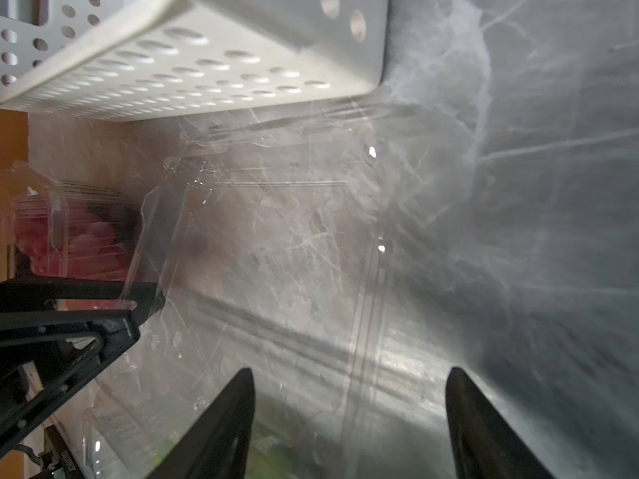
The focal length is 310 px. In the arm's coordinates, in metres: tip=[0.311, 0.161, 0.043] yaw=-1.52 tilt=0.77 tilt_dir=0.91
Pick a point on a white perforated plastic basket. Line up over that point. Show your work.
White perforated plastic basket: pixel (252, 19)
Going straight down, the gripper lands at: (403, 347)
Offset right in the picture ~ -0.002 m
Offset up in the picture ~ 0.089 m
Picture right, in the arm's axes = (cos(yaw), sin(yaw)) = (cos(-1.52), sin(-1.52)) = (0.051, -0.999)
Picture up, in the arm's axes = (-sin(yaw), cos(yaw)) = (0.999, 0.051)
Move = offset right * picture right + offset up * picture up = -0.002 * (0.051, -0.999) + 0.089 * (0.999, 0.051) = (0.089, 0.007) m
Target = tip + move = (0.311, 0.161) + (0.089, 0.007) = (0.400, 0.168) m
Length of the move = sqrt(0.089**2 + 0.007**2) = 0.089 m
Already lined up (within 0.02 m)? 0.089 >= 0.02, so no
